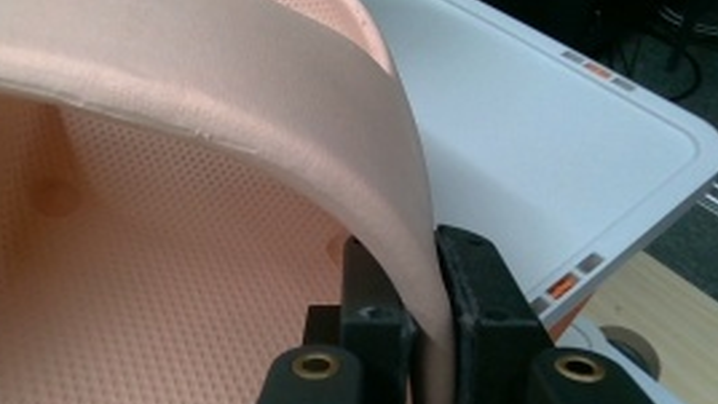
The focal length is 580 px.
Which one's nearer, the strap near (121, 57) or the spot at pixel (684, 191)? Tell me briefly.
It looks like the strap near (121, 57) is nearer.
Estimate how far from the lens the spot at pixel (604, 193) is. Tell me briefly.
Depth: 211 millimeters.
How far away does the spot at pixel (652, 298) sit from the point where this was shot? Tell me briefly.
It's about 400 millimeters away.
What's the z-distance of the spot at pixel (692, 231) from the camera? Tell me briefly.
Around 1213 millimeters.
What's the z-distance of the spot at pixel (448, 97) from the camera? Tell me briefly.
Around 254 millimeters.
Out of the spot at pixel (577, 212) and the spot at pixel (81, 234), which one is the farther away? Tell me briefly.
The spot at pixel (577, 212) is further.
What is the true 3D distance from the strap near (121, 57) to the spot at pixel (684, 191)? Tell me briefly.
Somewhere around 202 millimeters.
